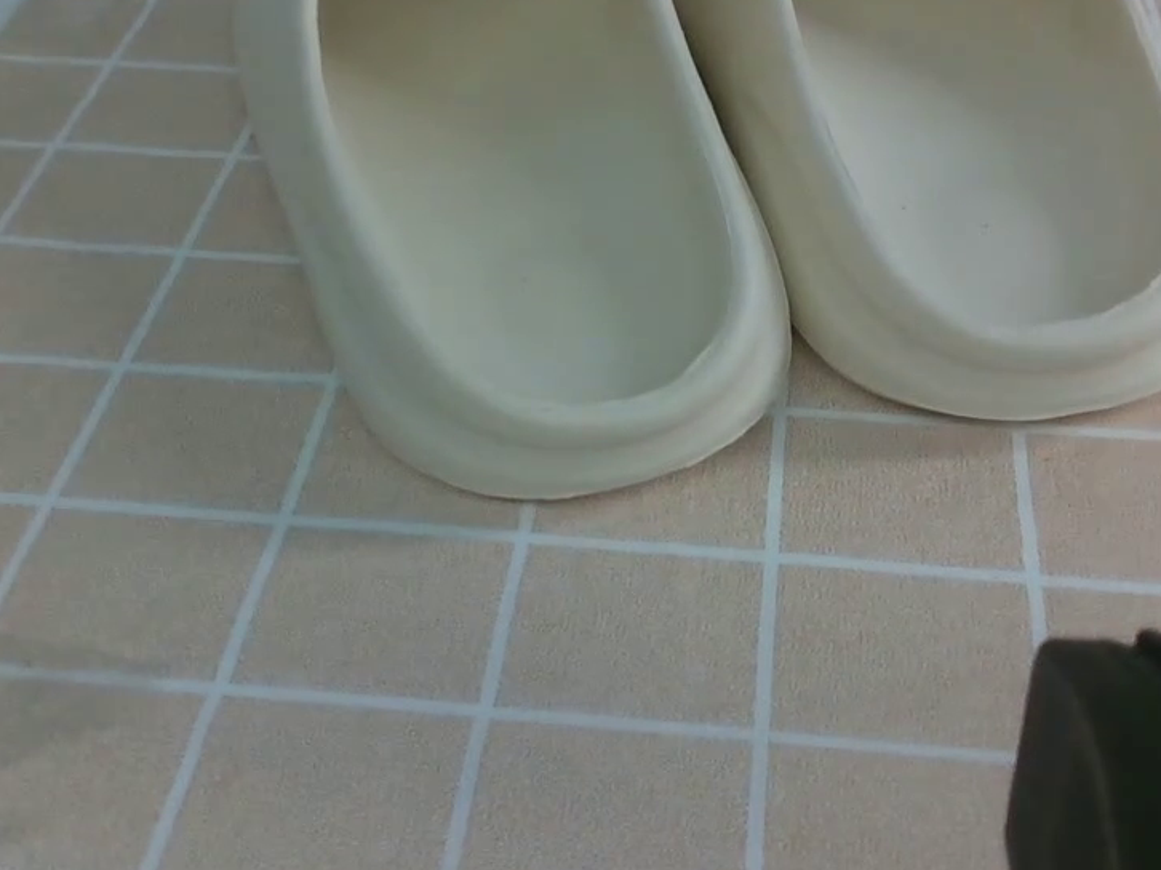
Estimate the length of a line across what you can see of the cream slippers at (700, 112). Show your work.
Physical size ~ 19.8 cm
Edges: (274, 183), (1150, 38)
Size in the image = sqrt((1150 - 274)**2 + (183 - 38)**2) = 888 px
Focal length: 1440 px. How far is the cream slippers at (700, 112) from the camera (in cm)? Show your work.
Depth = focal length * physical size / size in the image = 1440 * 19.8 / 888 = 32.1 cm
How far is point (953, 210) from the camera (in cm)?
32.2
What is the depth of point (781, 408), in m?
0.303
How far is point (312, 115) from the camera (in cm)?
30.8
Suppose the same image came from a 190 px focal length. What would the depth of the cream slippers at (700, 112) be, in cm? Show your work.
Depth = focal length * physical size / size in the image = 190 * 19.8 / 888 = 4.2 cm
